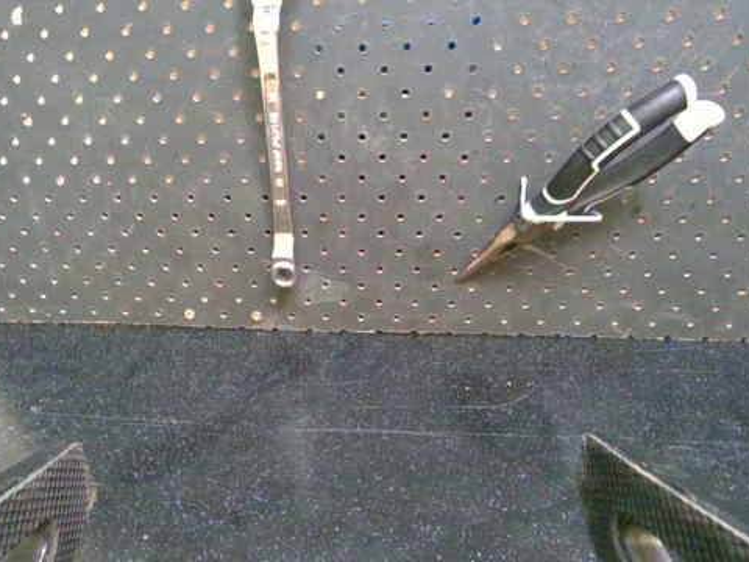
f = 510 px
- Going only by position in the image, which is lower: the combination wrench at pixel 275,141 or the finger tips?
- the finger tips
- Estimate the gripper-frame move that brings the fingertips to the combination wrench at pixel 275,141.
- left: 5 centimetres, up: 1 centimetre, forward: 25 centimetres
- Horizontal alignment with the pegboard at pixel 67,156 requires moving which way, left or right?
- left
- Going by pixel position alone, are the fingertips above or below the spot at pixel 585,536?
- above
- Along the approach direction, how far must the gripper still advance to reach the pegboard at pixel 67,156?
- 26 centimetres
